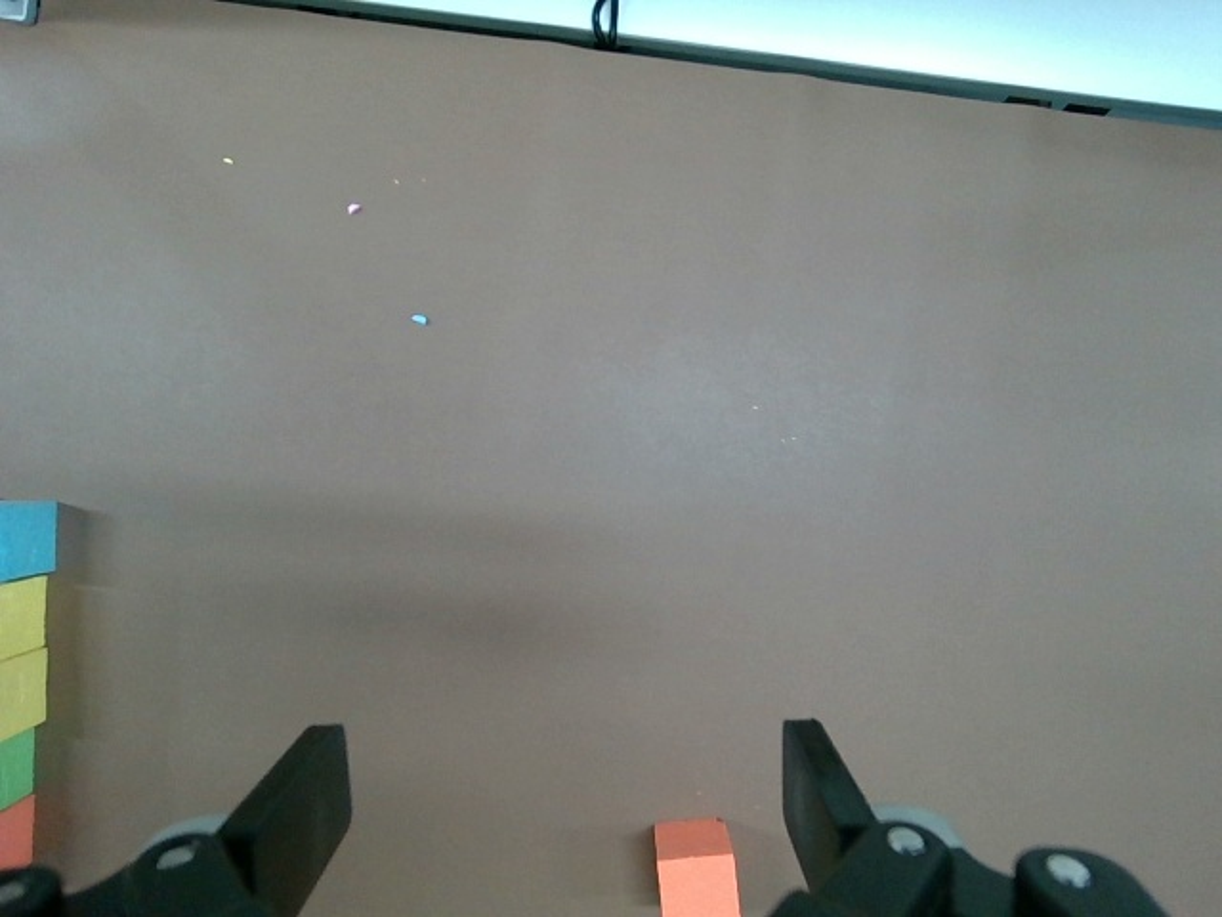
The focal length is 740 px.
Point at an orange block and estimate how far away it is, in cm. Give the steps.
Pixel: (697, 879)
Edge pixels: (659, 872), (734, 866)
Apparent span = sqrt((734 - 659)^2 + (872 - 866)^2) = 75 px
Physical span ≈ 5.8 cm
Depth = focal length * physical span / apparent span = 740 * 5.8 / 75 = 57.2 cm
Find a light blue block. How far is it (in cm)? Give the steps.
Pixel: (27, 524)
Edge pixels: (28, 503), (28, 575)
Apparent span = 575 - 503 = 72 px
Physical span ≈ 5.8 cm
Depth = focal length * physical span / apparent span = 740 * 5.8 / 72 = 59.6 cm
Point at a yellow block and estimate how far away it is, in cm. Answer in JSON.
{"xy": [23, 600], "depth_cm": 59.4}
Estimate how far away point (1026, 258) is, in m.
0.62
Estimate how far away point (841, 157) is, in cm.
61.4
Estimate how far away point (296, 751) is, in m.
0.14
